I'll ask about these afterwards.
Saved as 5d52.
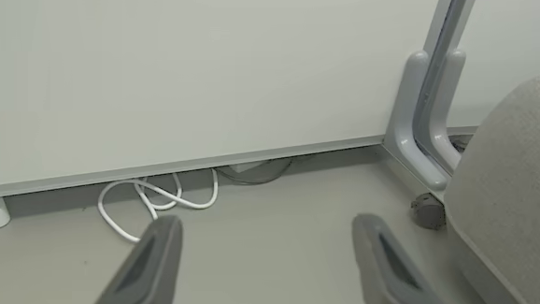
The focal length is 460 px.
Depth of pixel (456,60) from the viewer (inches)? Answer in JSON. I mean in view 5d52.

{"estimate_in": 31.1}

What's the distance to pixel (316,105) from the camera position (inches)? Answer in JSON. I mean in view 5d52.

{"estimate_in": 29.6}

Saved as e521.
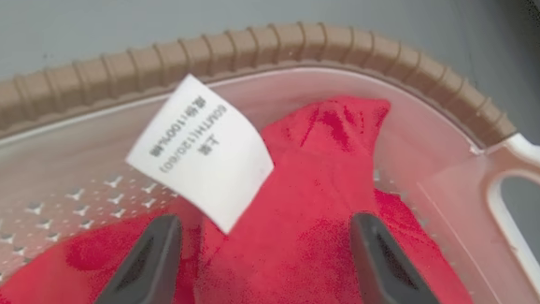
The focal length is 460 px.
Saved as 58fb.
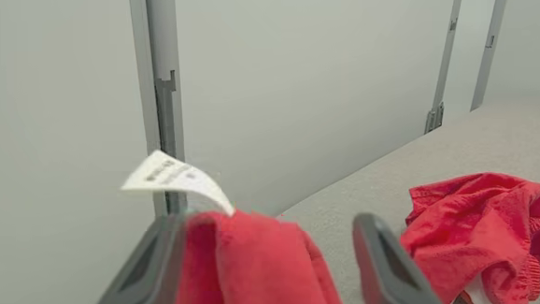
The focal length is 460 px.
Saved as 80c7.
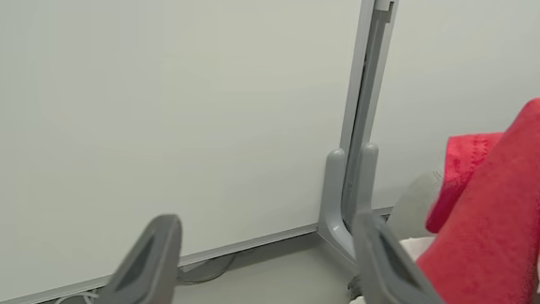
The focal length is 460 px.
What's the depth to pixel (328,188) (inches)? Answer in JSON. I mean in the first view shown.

{"estimate_in": 32.3}

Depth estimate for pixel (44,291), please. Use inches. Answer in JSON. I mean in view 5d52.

{"estimate_in": 23.3}

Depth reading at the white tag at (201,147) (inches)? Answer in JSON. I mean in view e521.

{"estimate_in": 4.0}

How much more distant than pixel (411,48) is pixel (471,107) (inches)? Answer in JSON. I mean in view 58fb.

{"estimate_in": 8.2}

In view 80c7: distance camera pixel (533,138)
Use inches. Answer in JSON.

{"estimate_in": 6.4}

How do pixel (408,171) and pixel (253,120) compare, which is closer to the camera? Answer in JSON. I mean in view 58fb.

{"estimate": "pixel (408,171)"}

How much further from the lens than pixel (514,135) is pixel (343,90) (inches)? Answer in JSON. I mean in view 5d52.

{"estimate_in": 9.6}

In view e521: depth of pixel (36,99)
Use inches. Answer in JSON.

{"estimate_in": 4.1}

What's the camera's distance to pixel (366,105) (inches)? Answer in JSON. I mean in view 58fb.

{"estimate_in": 47.8}

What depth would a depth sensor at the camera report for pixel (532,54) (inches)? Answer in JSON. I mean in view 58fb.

{"estimate_in": 51.5}

